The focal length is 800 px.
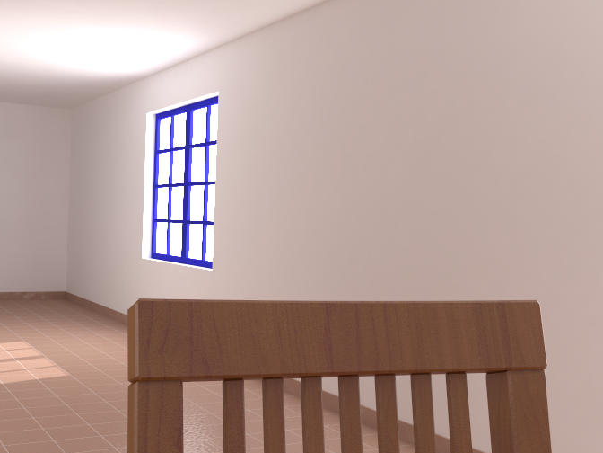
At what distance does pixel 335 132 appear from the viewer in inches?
191

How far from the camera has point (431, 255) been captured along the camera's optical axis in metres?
4.03

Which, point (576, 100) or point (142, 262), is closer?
point (576, 100)

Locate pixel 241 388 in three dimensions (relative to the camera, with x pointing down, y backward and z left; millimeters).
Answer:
(117, -575, 43)

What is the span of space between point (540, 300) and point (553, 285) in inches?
3.7

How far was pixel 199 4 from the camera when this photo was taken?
5119mm

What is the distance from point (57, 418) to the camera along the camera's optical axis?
431 cm

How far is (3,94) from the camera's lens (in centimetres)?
933

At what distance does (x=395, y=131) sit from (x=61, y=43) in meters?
3.38

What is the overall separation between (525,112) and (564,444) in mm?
1410

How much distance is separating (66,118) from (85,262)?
6.78 feet

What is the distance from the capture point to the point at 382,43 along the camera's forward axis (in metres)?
4.45

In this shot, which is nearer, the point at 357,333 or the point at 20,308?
the point at 357,333

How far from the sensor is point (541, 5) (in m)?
3.46

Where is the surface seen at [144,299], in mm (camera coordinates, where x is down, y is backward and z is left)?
(51, -546, 108)

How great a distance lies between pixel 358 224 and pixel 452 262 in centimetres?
84

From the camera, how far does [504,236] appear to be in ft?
11.8

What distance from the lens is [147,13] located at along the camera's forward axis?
541cm

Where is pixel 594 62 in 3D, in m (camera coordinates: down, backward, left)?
(-0.65, -3.21, -1.16)

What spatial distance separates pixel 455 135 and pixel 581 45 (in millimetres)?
802

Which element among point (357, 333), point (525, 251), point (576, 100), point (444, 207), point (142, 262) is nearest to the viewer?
point (357, 333)

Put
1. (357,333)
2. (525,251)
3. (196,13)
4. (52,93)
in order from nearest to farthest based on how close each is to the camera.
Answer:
(357,333)
(525,251)
(196,13)
(52,93)
